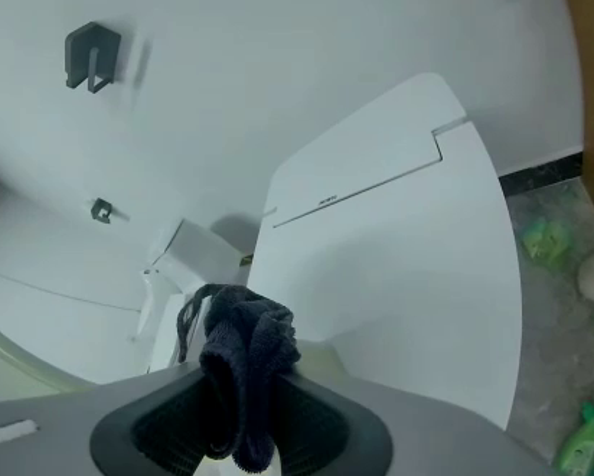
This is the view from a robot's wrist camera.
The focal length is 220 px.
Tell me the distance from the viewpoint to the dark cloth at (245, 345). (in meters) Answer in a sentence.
I'd estimate 0.089 meters.
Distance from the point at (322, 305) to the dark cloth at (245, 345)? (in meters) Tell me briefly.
~0.183 meters
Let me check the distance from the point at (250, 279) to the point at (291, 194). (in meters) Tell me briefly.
Estimated: 0.186 meters.
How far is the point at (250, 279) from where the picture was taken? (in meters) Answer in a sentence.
It's 0.407 meters away.
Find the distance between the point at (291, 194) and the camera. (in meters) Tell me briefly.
0.429 meters from the camera.
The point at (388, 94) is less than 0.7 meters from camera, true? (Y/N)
Y
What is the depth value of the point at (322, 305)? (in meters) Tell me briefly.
Around 0.261 meters.
